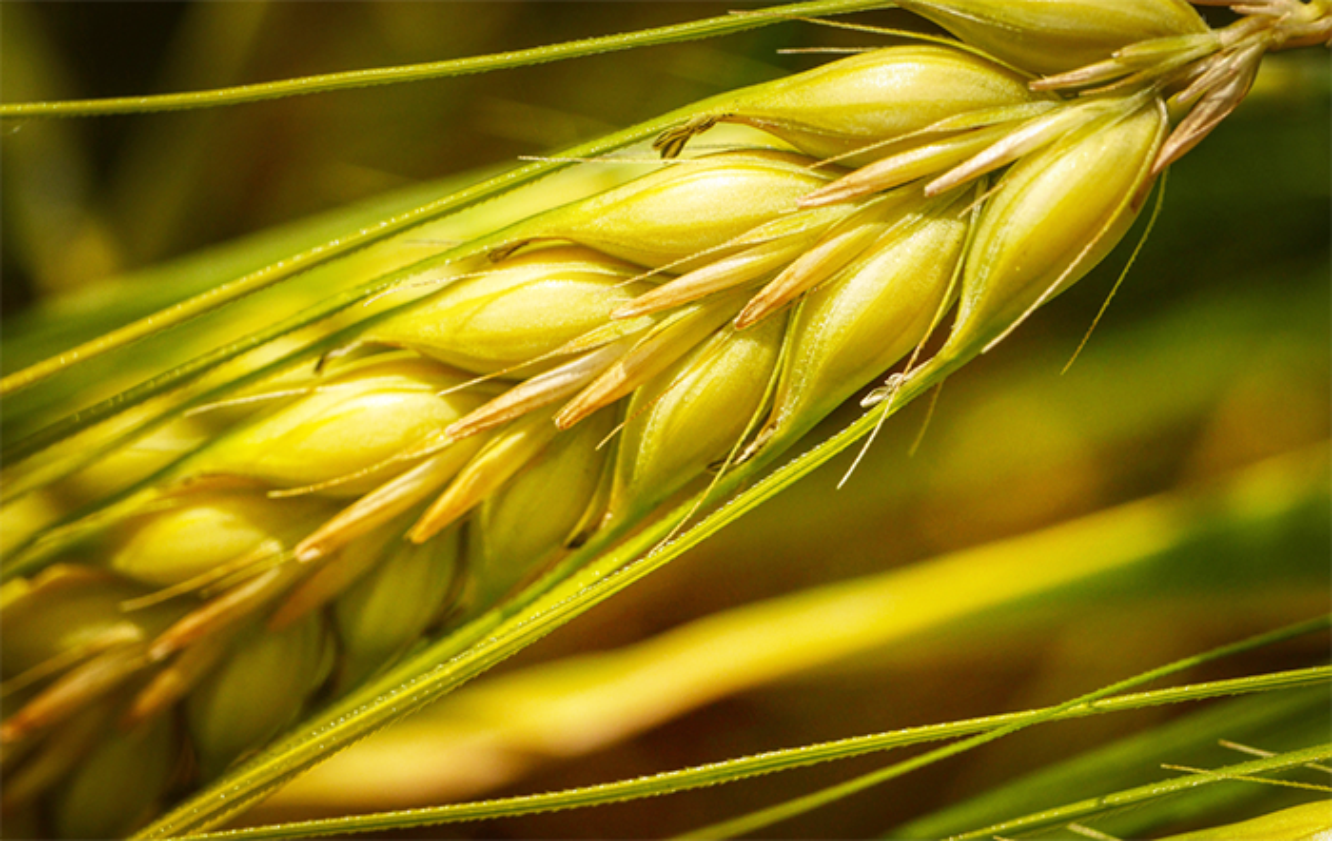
What's the real length of the seed husk seen at <868, 101>, longest dimension? Measure in m.
=> 0.011 metres
Ignore everything else; how wide is the seed husk seen at <868, 101>? Measure in m.
=> 0.003 metres
How far from the camera would you say the seed husk seen at <868, 101> is?
A. 0.059 metres B. 0.007 metres C. 0.029 metres D. 0.015 metres
=> C. 0.029 metres
